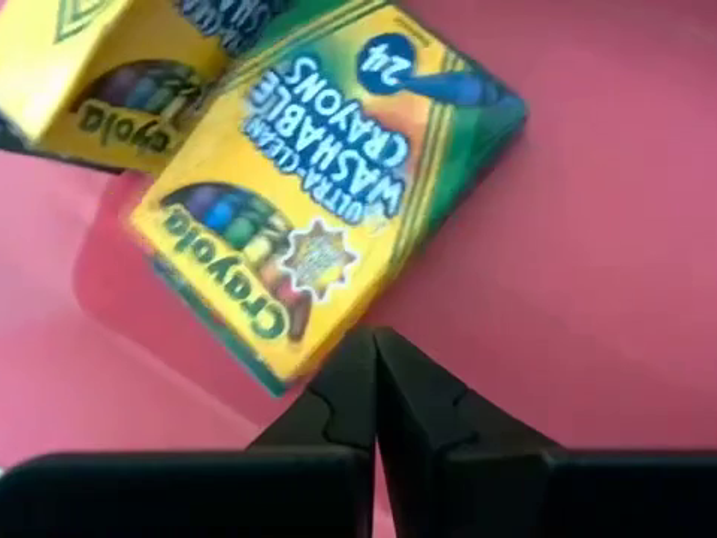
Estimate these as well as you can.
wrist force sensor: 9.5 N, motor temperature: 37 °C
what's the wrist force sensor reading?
the wrist force sensor reads 9.5 N.

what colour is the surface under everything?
pinkish red

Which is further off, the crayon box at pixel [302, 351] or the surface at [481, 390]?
the surface at [481, 390]

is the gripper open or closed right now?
it looks closed, with the fingertips together.

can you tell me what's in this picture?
two yellow and green crayola crayon boxes sit on a pinkish-red surface, with black gripper fingers at the bottom of the view.

